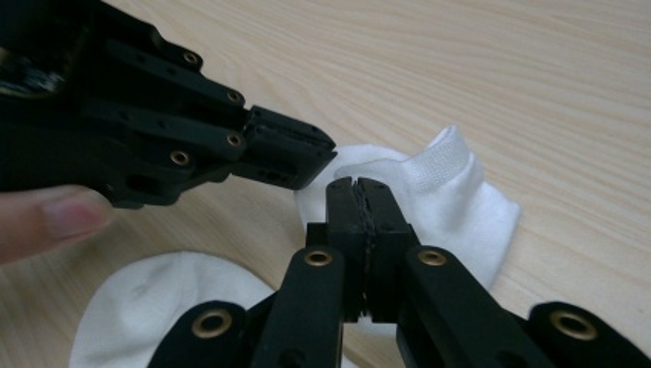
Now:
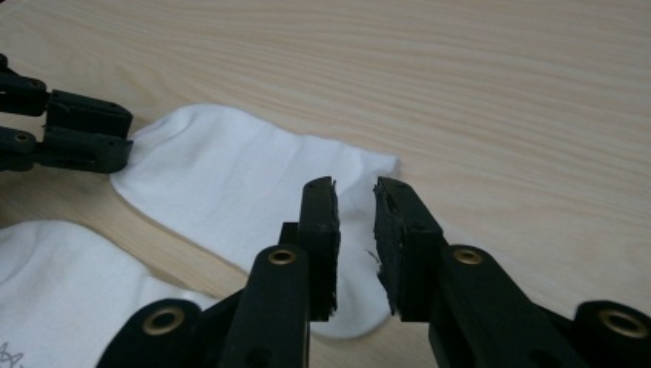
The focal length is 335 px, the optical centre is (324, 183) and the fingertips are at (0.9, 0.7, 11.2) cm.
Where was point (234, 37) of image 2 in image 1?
[387, 60]
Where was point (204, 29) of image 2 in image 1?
[351, 45]
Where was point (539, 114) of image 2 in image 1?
out of view
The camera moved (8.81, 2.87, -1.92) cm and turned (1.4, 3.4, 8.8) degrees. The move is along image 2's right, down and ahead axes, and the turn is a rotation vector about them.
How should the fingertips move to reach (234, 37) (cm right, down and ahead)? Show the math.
In image 1: (387, 60)
Lens distortion: small
With the camera's turn undone = (387, 60) rotated by (-1.4, -3.4, -8.8) degrees = (348, 64)
Shift in x = 348 - 234 = 114 px
Pixels from centre = 348 - 324 = 24 px
Depth = (focal length * move right - pixels from centre * move ahead) / shift = (335 * 8.81 - 24 * (-1.92)) / 114 = (2951.35 - (-46.08)) / 114 = 2997.43 / 114 = 26.3 cm
Right of the camera: about -7.2 cm
Down from the camera: about -11.6 cm
From the fingertips = (right, down, depth) - fingertips = (-7.2, -11.6, 26.3) - (0.9, 0.7, 11.2) = (-8.1, -12.3, 15.1) cm
Between the fingers? no
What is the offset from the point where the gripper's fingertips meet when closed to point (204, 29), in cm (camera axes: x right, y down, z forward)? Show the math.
In image 1: (351, 45)
Lens distortion: small
With the camera's turn undone = (351, 45) rotated by (-1.4, -3.4, -8.8) degrees = (310, 54)
Shift in x = 310 - 204 = 106 px
Pixels from centre = 310 - 324 = -14 px
Depth = (focal length * move right - pixels from centre * move ahead) / shift = (335 * 8.81 - (-14) * (-1.92)) / 106 = (2951.35 - 26.88) / 106 = 2924.47 / 106 = 27.6 cm
Right of the camera: about -9.9 cm
Down from the camera: about -12.8 cm
From the fingertips = (right, down, depth) - fingertips = (-9.9, -12.8, 27.6) - (0.9, 0.7, 11.2) = (-10.8, -13.5, 16.4) cm
Between the fingers? no
